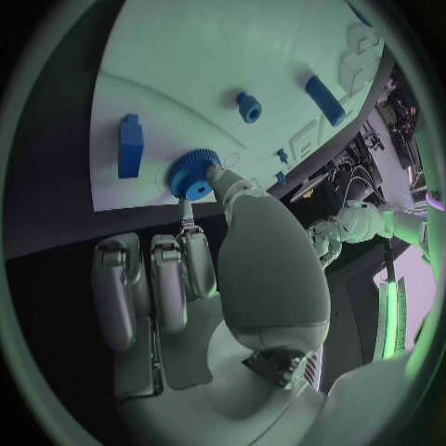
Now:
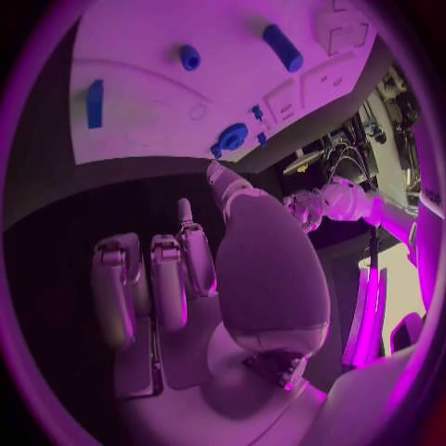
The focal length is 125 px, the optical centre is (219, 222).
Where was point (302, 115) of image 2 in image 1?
[316, 149]
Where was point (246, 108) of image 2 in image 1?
[273, 151]
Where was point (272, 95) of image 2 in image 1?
[297, 137]
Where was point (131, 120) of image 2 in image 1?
[160, 167]
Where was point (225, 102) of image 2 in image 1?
[256, 148]
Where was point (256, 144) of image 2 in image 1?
[274, 182]
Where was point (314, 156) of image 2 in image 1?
[319, 180]
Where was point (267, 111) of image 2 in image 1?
[289, 153]
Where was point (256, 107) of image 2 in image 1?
[282, 150]
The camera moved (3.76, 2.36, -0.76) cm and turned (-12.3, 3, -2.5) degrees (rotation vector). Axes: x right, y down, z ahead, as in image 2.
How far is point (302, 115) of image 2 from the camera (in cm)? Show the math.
Same point in image 1: (316, 149)
Lens distortion: too large to triangulate
Estimated depth ≈ 22.5 cm
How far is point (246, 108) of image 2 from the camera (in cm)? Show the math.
Same point in image 1: (273, 151)
Lens distortion: too large to triangulate
Estimated depth ≈ 16.4 cm
